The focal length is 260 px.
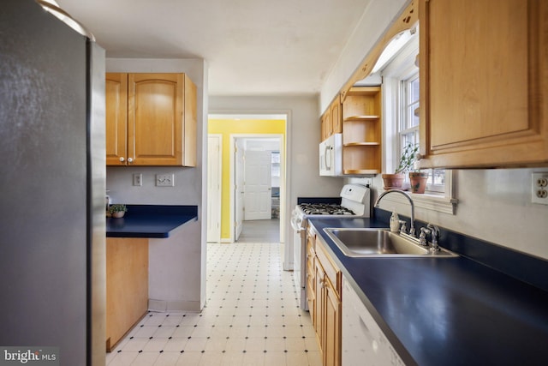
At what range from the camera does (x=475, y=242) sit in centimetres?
112

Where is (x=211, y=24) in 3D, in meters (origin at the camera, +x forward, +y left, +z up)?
(1.82, 0.44, 1.12)

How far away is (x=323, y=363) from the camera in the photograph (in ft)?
5.06

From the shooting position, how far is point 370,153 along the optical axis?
7.91ft

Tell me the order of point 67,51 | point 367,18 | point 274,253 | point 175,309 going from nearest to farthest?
1. point 67,51
2. point 367,18
3. point 175,309
4. point 274,253

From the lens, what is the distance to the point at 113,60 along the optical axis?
7.83 ft

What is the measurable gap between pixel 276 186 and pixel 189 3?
21.2ft

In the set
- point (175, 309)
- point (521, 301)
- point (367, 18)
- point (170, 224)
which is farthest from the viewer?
point (175, 309)

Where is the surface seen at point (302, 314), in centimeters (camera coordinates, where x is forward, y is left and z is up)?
(232, -26, -118)

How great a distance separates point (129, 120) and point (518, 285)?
2.53 meters

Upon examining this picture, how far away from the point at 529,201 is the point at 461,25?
646mm

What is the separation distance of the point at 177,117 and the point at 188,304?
1688mm

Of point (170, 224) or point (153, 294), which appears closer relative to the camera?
point (170, 224)

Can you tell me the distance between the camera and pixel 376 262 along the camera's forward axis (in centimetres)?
112

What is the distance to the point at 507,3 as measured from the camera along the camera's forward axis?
63 centimetres

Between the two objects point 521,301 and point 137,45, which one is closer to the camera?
point 521,301

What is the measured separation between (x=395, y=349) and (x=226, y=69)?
259 cm

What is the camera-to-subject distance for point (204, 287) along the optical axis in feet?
8.11

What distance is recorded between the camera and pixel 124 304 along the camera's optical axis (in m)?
2.03

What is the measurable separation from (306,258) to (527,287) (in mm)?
1650

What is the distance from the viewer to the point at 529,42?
0.58 meters

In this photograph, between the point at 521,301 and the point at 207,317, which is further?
the point at 207,317

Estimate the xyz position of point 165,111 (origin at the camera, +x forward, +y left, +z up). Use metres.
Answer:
(2.13, 0.90, 0.59)
